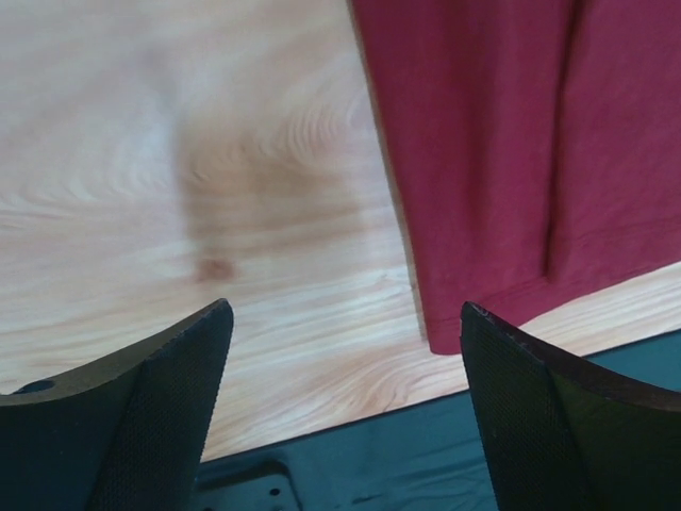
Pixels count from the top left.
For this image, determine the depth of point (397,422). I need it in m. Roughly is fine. 0.25 meters
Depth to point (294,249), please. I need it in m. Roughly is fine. 0.20 meters
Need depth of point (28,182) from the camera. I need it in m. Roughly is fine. 0.17 meters
